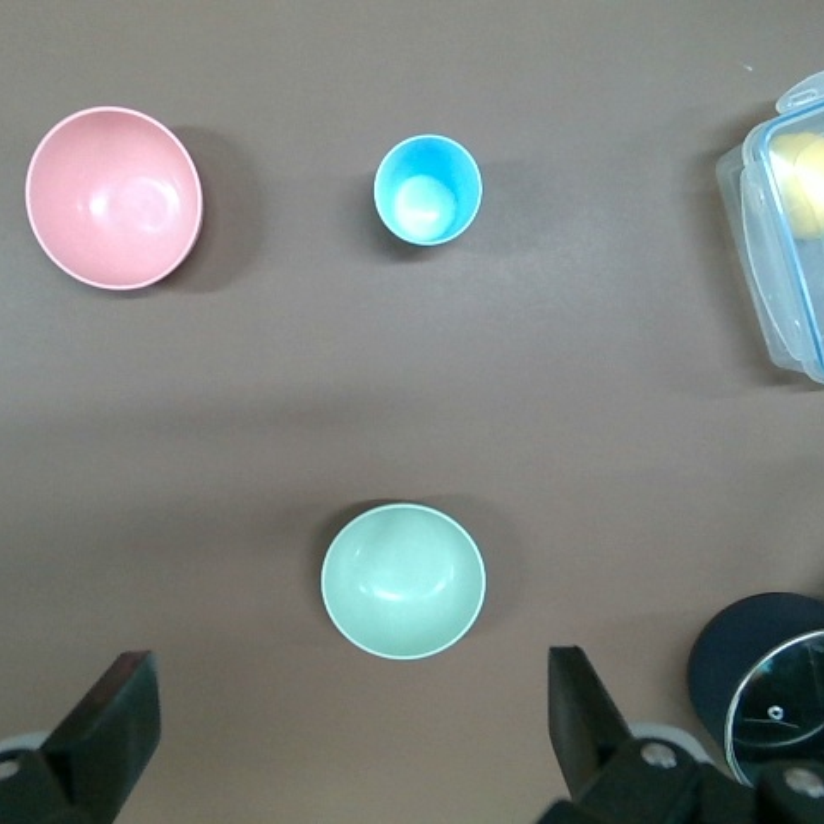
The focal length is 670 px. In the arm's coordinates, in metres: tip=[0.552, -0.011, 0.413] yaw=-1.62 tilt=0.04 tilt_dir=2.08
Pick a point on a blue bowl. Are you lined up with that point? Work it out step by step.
Blue bowl: pixel (426, 193)
Where the gripper would land: (399, 417)
Gap right in the image ≈ 0.024 m
Gap up in the image ≈ 0.185 m
Image right, in the arm's axes = (cos(yaw), sin(yaw)) = (cos(-1.62), sin(-1.62)) = (-0.049, -0.999)
Image up, in the arm's axes = (-sin(yaw), cos(yaw)) = (0.999, -0.049)
Move = gap right × image right + gap up × image up = 0.024 × (-0.049, -0.999) + 0.185 × (0.999, -0.049) = (0.184, -0.033) m
New position = tip + move = (0.552, -0.011) + (0.184, -0.033) = (0.736, -0.044) m
Length of the move = √(0.184² + (-0.033)²) = 0.187 m
Lined up (within 0.02 m)? 0.187 ≥ 0.02, so no
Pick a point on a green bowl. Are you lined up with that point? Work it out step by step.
Green bowl: pixel (404, 574)
Where the gripper would land: (399, 417)
Gap right in the image ≈ 0.003 m
Gap up in the image ≈ -0.141 m
Image right, in the arm's axes = (cos(yaw), sin(yaw)) = (cos(-1.62), sin(-1.62)) = (-0.049, -0.999)
Image up, in the arm's axes = (-sin(yaw), cos(yaw)) = (0.999, -0.049)
Move = gap right × image right + gap up × image up = 0.003 × (-0.049, -0.999) + (-0.141) × (0.999, -0.049) = (-0.141, 0.004) m
New position = tip + move = (0.552, -0.011) + (-0.141, 0.004) = (0.411, -0.007) m
Length of the move = √((-0.141)² + 0.004²) = 0.141 m
Lined up (within 0.02 m)? 0.141 ≥ 0.02, so no
